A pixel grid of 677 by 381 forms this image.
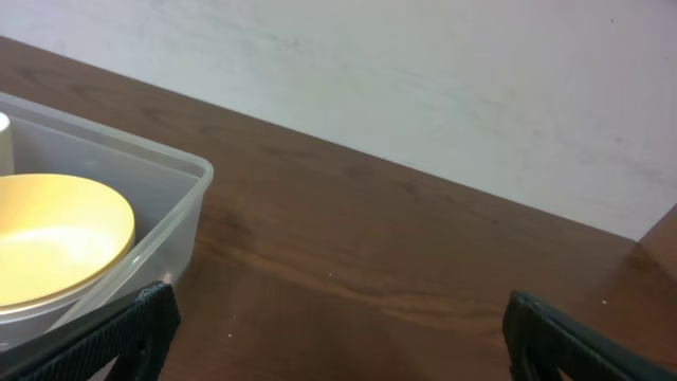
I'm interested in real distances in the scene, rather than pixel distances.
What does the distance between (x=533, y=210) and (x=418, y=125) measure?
26.8cm

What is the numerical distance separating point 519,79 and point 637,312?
35.0 centimetres

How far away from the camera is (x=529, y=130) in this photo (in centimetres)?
54.9

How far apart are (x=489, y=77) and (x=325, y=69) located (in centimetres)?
24.8

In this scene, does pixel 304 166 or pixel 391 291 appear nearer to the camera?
pixel 391 291

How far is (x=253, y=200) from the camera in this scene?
0.410 meters

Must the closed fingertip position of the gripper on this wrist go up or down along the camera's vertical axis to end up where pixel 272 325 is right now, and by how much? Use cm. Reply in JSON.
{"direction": "down", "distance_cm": 7.6}

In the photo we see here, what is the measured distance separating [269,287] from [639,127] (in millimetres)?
605

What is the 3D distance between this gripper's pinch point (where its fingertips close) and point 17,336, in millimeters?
187

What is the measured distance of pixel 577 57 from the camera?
0.491 meters

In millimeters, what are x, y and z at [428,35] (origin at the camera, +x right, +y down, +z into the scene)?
(135, -222, 493)

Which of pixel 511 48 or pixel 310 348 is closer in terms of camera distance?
pixel 310 348

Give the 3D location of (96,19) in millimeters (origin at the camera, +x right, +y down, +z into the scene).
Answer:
(-383, -272, 545)

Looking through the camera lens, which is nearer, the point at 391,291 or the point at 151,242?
the point at 151,242

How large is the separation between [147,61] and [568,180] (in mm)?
736

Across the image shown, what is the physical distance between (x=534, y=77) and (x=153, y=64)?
0.603m

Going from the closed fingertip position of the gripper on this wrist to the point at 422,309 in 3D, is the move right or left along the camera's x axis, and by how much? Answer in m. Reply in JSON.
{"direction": "right", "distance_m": 0.086}

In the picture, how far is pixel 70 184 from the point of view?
0.811 feet

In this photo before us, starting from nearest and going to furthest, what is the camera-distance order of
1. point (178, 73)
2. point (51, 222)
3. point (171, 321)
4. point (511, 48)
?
point (171, 321), point (51, 222), point (511, 48), point (178, 73)

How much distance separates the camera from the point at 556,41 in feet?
1.587

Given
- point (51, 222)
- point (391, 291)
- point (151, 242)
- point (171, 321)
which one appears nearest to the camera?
point (171, 321)

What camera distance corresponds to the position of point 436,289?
370 millimetres

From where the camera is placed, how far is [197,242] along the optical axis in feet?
1.085

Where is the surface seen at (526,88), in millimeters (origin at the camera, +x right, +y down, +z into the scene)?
(290, -153, 518)

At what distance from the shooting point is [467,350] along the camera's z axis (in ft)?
1.020

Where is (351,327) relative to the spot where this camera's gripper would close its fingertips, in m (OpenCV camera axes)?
(0.014, 0.086, 0.204)

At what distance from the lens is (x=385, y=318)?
318 millimetres
